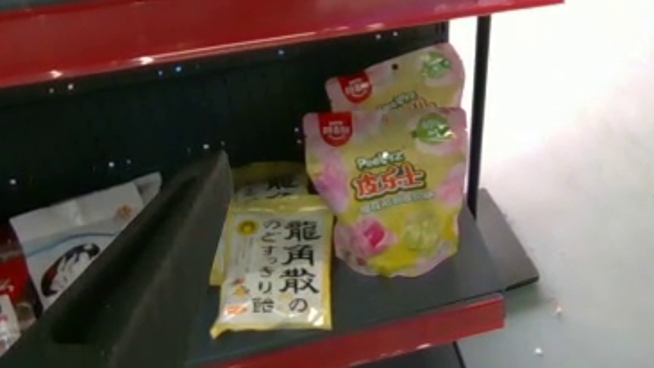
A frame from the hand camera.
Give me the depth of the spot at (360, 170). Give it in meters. Roughly 0.625 m from the viewpoint.
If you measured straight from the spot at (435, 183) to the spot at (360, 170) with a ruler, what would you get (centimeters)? About 8.3 cm, straight-line.
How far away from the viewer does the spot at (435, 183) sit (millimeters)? 631 mm from the camera.
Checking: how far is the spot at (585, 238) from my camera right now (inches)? Its depth is about 56.8 in.
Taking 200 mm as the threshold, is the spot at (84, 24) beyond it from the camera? Yes.
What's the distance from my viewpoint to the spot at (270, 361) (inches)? 25.8 in from the camera.
